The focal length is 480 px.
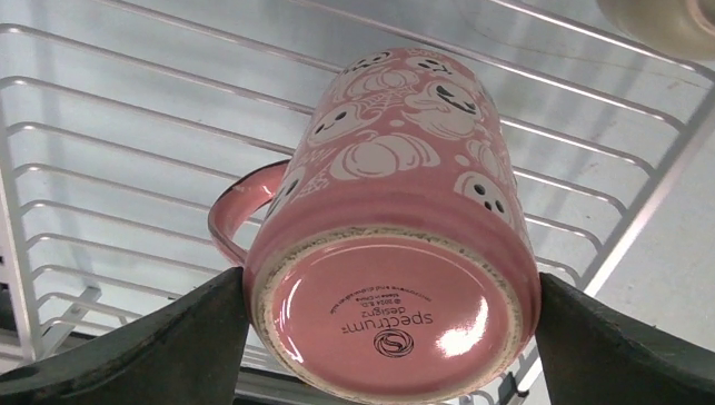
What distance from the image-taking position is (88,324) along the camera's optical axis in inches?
15.11

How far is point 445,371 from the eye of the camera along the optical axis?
0.14 metres

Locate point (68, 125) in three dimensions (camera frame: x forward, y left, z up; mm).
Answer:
(297, 169, 45)

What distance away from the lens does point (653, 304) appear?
0.32m

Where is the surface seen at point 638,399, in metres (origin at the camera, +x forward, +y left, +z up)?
(0.070, -0.044, -0.031)

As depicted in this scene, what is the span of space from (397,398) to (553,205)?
18.9 cm

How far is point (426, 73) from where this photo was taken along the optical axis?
17.1 centimetres

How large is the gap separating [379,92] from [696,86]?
0.19 meters

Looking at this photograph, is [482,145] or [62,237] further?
[62,237]

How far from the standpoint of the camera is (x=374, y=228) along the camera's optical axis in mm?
113

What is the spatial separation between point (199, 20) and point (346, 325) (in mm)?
193

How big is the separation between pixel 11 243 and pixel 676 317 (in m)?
0.42

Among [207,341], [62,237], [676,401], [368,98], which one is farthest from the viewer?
[62,237]

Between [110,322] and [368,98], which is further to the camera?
[110,322]

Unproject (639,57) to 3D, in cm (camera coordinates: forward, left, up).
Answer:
(23.7, -14.6, 7.5)

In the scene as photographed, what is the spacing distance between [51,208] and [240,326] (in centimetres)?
26.3

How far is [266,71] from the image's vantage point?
0.27 meters

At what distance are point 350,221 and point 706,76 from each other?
0.22 meters

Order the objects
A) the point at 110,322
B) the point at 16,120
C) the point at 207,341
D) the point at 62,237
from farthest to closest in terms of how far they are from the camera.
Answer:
1. the point at 110,322
2. the point at 62,237
3. the point at 16,120
4. the point at 207,341

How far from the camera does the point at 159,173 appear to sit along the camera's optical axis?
30.8cm

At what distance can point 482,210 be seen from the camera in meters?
0.12

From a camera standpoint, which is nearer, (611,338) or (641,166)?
(611,338)

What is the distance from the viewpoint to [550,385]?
0.12m
